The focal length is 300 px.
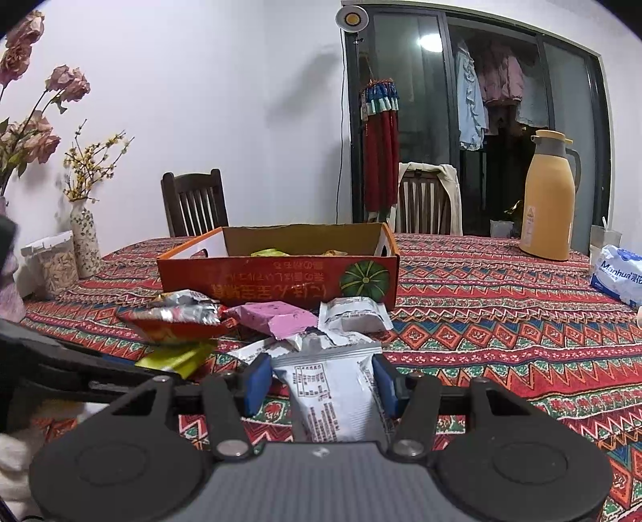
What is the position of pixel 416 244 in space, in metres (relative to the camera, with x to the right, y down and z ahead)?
(0.220, -0.106, 0.667)

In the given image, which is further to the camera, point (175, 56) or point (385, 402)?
point (175, 56)

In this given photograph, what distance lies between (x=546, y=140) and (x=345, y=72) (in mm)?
1673

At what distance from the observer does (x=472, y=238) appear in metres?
0.73

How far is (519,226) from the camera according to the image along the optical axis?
3203 mm

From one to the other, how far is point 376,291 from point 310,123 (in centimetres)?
188.1

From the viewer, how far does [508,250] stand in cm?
61.9

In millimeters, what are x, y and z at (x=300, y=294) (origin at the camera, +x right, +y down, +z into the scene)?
(-26, 5, 363)

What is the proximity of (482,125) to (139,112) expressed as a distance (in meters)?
2.62

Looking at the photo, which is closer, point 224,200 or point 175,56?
point 175,56

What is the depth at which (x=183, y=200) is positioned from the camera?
1.06 meters

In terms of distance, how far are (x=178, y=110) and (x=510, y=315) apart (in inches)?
50.81

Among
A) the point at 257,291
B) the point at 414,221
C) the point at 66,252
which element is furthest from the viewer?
the point at 414,221

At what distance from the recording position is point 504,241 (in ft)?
2.30

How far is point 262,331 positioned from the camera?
0.925 ft

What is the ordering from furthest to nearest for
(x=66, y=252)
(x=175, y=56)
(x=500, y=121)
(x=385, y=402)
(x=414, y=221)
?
(x=500, y=121), (x=414, y=221), (x=175, y=56), (x=66, y=252), (x=385, y=402)

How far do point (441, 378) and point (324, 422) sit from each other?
163 mm

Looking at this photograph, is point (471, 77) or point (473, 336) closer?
point (473, 336)

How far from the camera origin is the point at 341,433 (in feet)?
0.35

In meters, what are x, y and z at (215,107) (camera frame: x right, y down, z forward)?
(-0.532, -0.910, 1.219)

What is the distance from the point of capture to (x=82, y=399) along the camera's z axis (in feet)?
0.35

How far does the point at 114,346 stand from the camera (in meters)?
0.29

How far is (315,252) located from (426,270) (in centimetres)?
21.0
